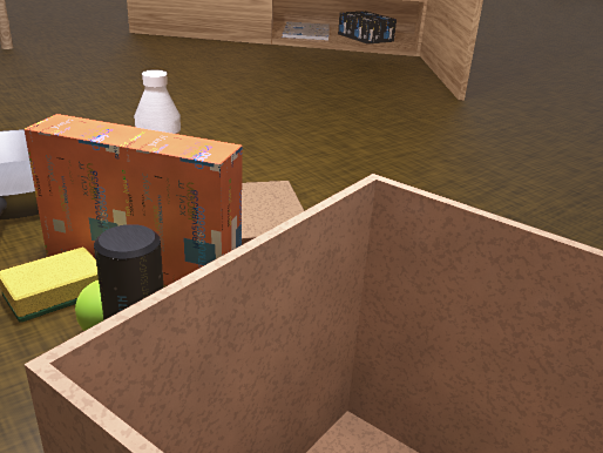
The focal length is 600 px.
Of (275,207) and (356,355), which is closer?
(356,355)

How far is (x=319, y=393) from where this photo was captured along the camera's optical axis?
45.8 cm

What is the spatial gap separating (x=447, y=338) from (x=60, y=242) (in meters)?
0.47

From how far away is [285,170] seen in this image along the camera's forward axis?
96.9cm

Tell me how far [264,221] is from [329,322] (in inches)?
13.48

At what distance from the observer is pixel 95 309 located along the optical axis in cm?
55.4

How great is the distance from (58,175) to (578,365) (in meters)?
0.53

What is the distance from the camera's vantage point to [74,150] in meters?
0.62

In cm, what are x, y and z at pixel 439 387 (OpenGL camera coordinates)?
(10.1, -11.9, -44.4)

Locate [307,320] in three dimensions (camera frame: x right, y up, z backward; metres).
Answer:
(0.004, -0.063, -0.403)

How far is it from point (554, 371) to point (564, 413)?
3.1 centimetres

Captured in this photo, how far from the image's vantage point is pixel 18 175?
0.89 metres

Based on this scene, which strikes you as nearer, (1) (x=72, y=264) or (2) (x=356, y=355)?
(2) (x=356, y=355)

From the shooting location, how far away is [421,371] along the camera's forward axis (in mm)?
449

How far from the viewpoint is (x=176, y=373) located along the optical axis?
307 millimetres

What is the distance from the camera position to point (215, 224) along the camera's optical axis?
2.010 feet
